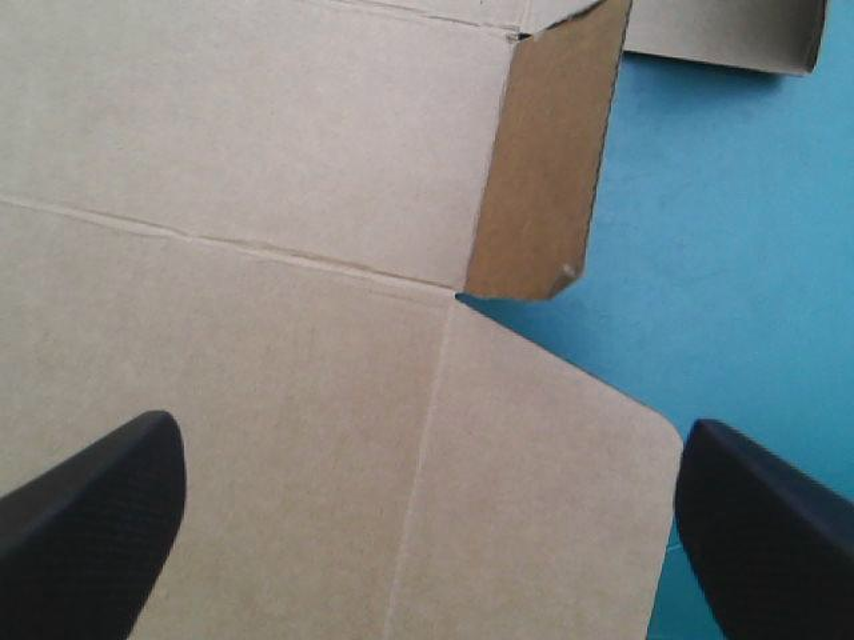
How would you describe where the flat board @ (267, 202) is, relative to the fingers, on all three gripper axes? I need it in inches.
2.5 in left, 0.5 in up and 6.0 in forward from the fingertips.
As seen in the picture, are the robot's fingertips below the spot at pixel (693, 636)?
No.
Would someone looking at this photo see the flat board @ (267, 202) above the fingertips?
Yes.
